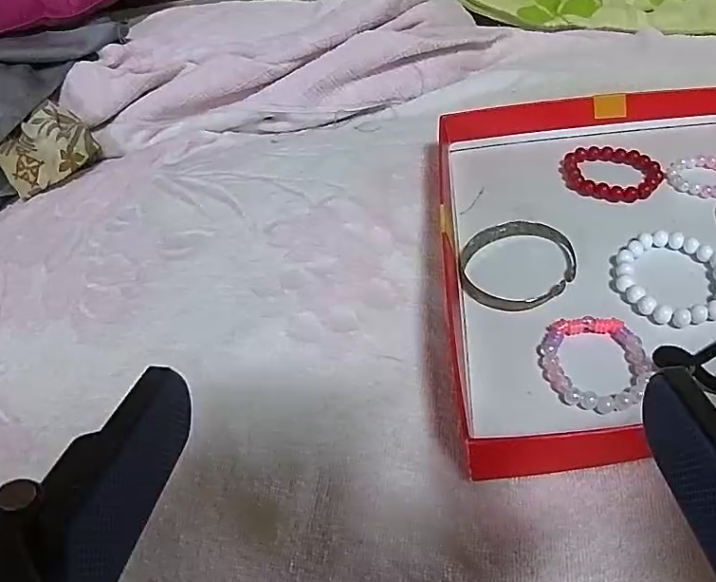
Q1. Looking at this photo, what's the depth of the point at (375, 284)? I need it in cm. Roughly is fine. Return JSON.
A1. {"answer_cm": 32}

Q2. Could you figure out which of the point at (242, 544) and the point at (432, 65) is farther away? Return JSON.
A2. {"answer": "point at (432, 65)"}

Q3. Between the point at (242, 544) and the point at (241, 174), how far is it? I need it in cm. Roughly is fine. Return JSON.
A3. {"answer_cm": 31}

Q4. I want to know how far the point at (210, 566) is from the camera. I need it in cm. Roughly is fine. Return JSON.
A4. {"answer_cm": 21}

Q5. Which has more distance from the camera: the point at (241, 174) or the point at (498, 457)? Return JSON.
A5. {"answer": "point at (241, 174)"}

